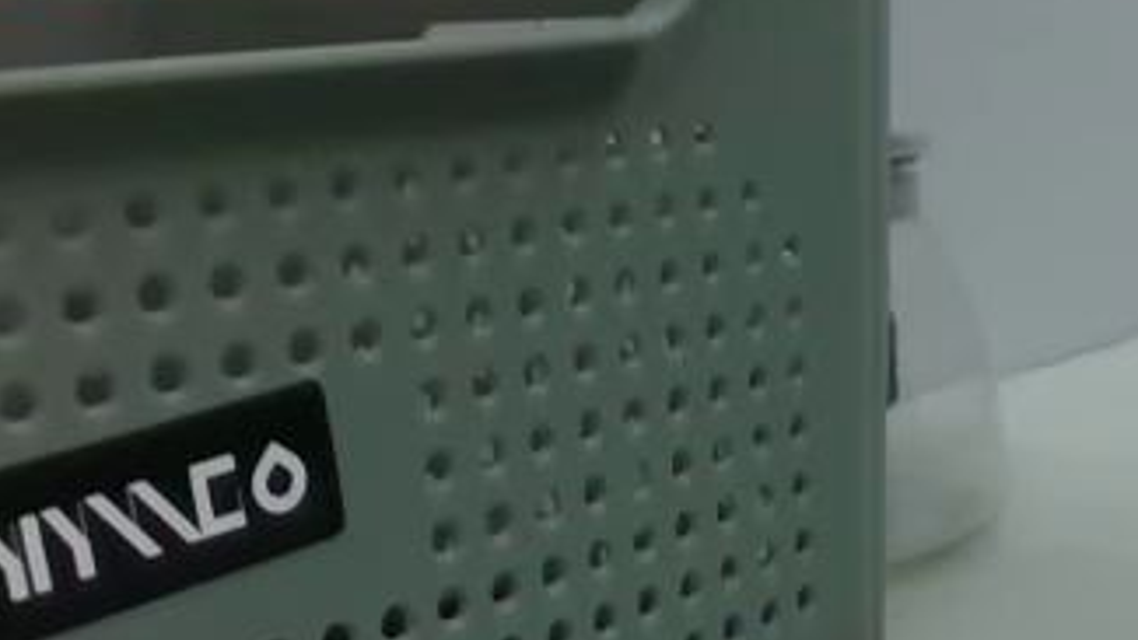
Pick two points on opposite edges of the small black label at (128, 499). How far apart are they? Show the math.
True size ≈ 2.1 cm
Opposite edges: (111, 440), (156, 595)
Size in the image = √((156 − 111)² + (595 − 440)²) = 161 px
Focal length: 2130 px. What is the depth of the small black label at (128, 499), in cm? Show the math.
Depth = focal length × true size / size in the image = 2130 × 2.1 / 161 = 27.8 cm
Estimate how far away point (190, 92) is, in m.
0.262
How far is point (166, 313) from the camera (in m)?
0.268
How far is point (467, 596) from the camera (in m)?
0.310
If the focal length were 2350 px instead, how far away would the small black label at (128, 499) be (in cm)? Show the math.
Depth = focal length × true size / size in the image = 2350 × 2.1 / 161 = 30.7 cm
